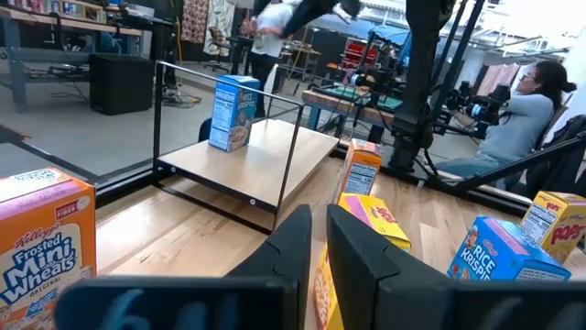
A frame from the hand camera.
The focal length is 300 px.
**Question:** sideways and vertical correction to aim the gripper at the blue cereal box @ (499, 255)?
[A] left: 170 mm; down: 106 mm [B] right: 170 mm; down: 106 mm [C] left: 170 mm; up: 106 mm [D] right: 170 mm; up: 106 mm
**Answer:** B

**Question:** does the gripper's pointing line pass within 50 mm of the orange box @ (363, 161)
[A] Yes [B] No
**Answer:** B

**Question:** Along the gripper's pointing direction, how far is the fingertip plane from the blue cereal box @ (499, 255)?
[A] 122 mm [B] 205 mm
**Answer:** A

**Question:** How far must the end effector move forward until its tips are level with the orange box @ (363, 161)?
[A] 510 mm [B] 177 mm [C] 301 mm
**Answer:** C

